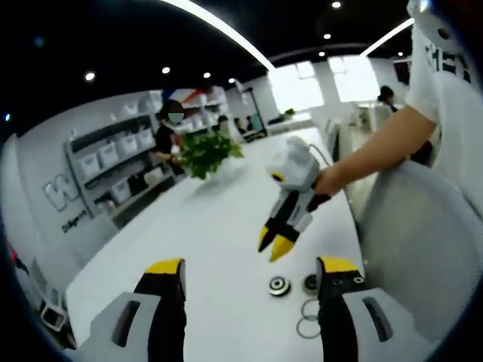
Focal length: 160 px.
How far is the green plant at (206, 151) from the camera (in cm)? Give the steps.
Real size ≈ 29.5 cm
Edge pixels: (182, 165), (230, 139)
Size in pixels = √((230 − 182)² + (165 − 139)²) = 55 px
Depth = focal length × real size / size in pixels = 160 × 29.5 / 55 = 85.8 cm
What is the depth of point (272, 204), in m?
0.542
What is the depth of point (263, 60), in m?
3.262
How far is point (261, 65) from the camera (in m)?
4.002
